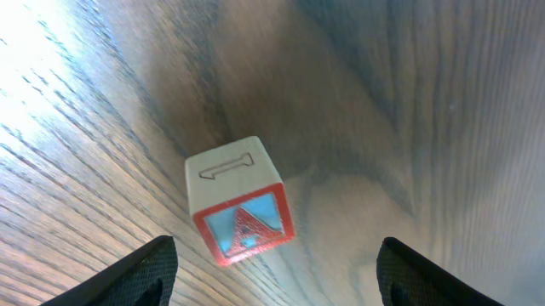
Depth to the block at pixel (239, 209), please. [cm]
8.4
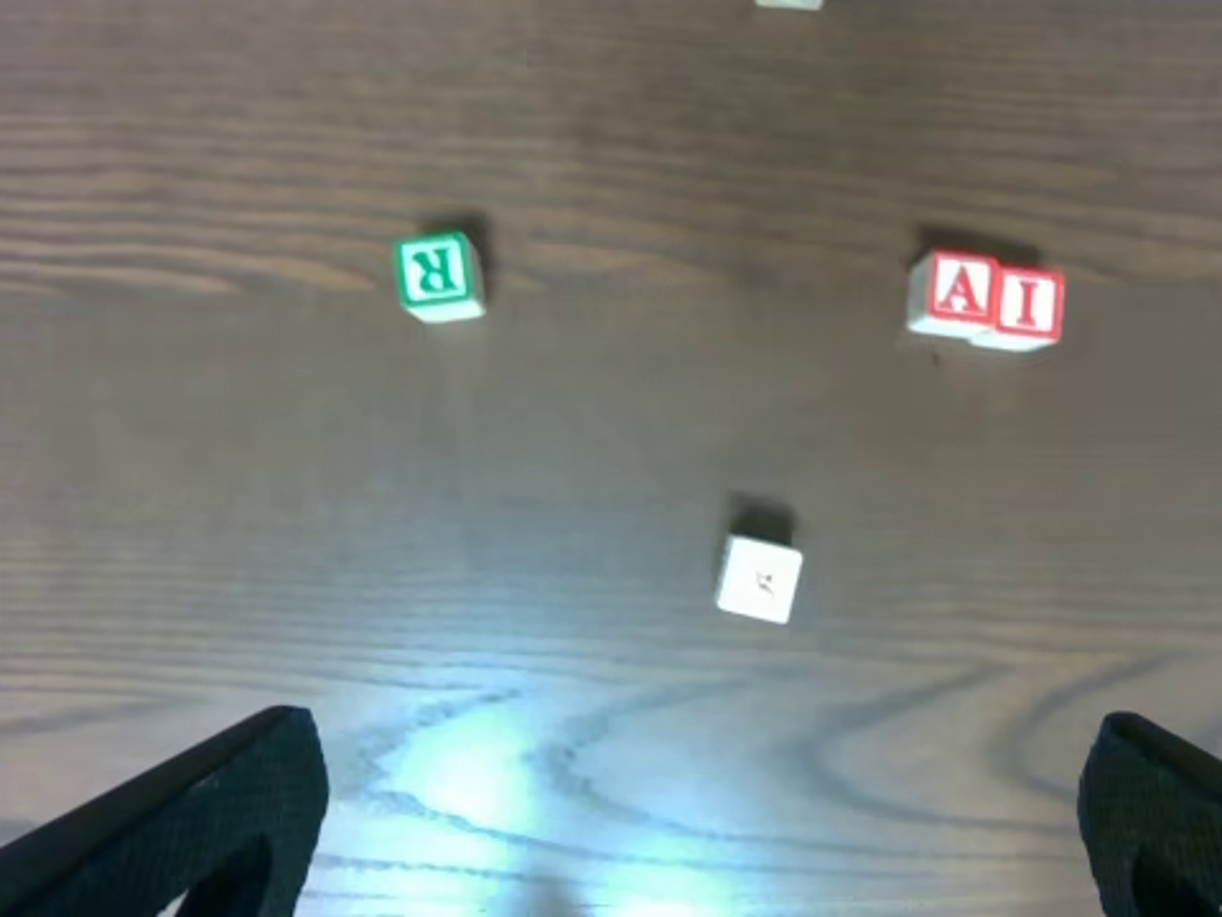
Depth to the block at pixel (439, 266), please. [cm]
34.3
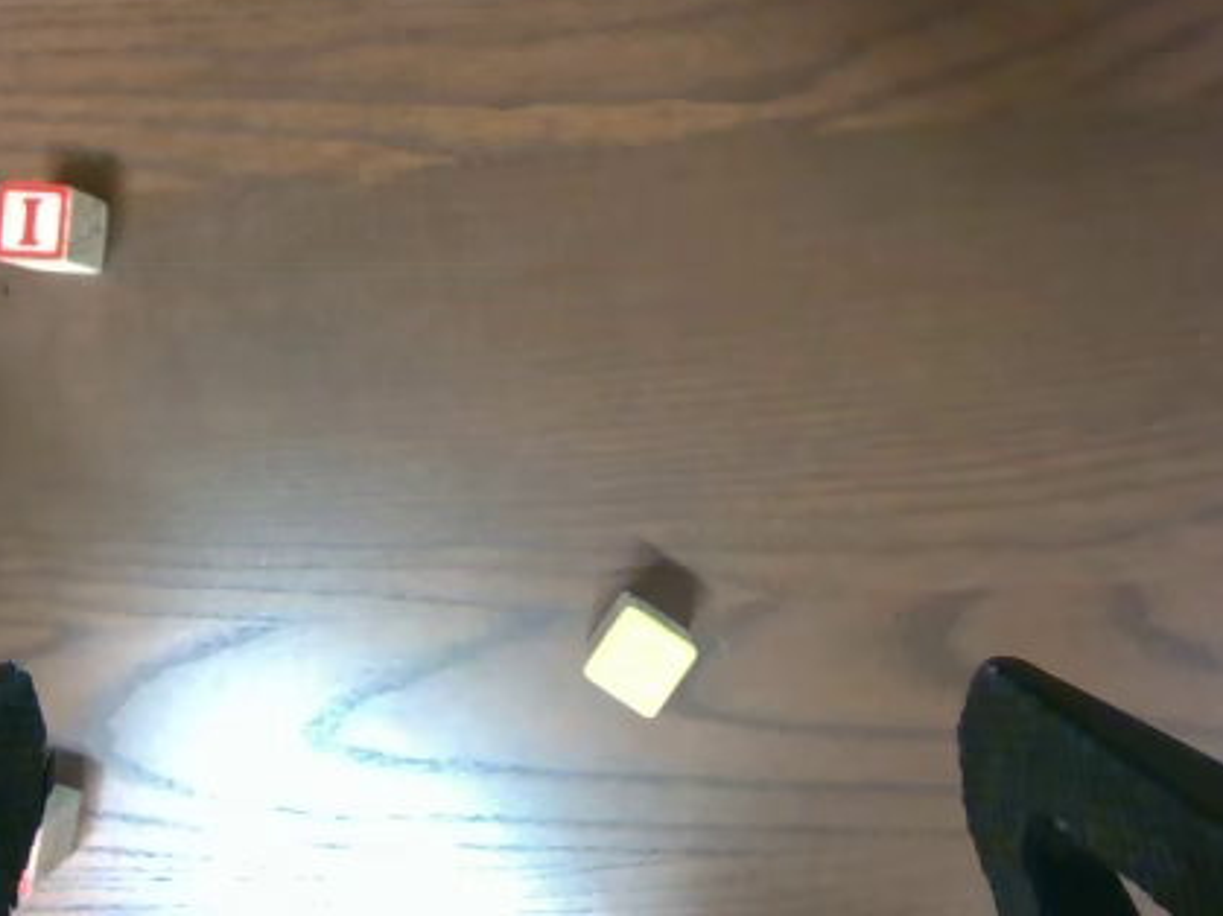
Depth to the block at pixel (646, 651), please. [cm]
33.7
